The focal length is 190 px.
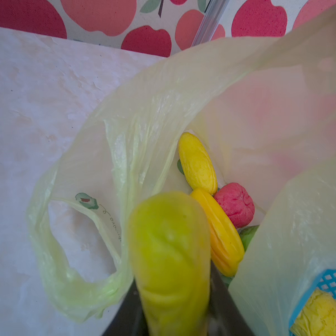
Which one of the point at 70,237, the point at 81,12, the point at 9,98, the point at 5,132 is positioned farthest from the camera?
the point at 81,12

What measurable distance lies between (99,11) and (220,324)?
631 mm

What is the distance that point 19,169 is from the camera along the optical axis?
257mm

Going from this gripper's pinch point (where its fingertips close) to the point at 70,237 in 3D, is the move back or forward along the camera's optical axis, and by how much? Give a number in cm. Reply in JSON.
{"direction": "forward", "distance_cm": 14.3}

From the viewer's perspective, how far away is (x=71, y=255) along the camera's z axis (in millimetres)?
230

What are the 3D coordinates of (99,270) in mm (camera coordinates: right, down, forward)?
(-80, 113, 232)

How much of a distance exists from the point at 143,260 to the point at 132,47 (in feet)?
2.188

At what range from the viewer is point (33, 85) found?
336mm

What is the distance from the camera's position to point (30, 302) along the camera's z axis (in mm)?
197

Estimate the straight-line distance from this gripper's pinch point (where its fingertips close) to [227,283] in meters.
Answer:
0.204

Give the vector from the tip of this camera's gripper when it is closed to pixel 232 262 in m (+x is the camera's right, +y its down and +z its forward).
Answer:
(0.082, 0.070, 0.154)

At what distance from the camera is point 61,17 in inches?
18.14

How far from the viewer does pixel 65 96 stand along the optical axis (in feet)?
1.157

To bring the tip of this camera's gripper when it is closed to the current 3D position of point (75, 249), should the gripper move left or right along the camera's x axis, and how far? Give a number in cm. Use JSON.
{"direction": "left", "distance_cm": 11.4}

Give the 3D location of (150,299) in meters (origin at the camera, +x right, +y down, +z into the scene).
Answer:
(-0.006, 0.042, 0.067)

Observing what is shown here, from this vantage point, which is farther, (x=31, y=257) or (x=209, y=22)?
(x=209, y=22)

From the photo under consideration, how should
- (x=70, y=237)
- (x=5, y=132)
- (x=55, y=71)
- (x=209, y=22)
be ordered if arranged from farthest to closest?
1. (x=209, y=22)
2. (x=55, y=71)
3. (x=5, y=132)
4. (x=70, y=237)

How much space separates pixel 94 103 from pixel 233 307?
38.4cm

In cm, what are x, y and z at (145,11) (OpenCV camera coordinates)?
(-6.4, -42.3, 52.6)

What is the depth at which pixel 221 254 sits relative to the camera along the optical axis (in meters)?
0.256

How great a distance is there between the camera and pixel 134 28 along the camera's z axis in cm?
55.3

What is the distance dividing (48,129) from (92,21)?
363 millimetres

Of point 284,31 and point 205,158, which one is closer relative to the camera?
point 205,158

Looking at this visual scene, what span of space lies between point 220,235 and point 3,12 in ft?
2.002

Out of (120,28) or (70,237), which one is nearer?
(70,237)

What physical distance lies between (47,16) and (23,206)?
45.1cm

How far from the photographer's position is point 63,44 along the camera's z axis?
16.88 inches
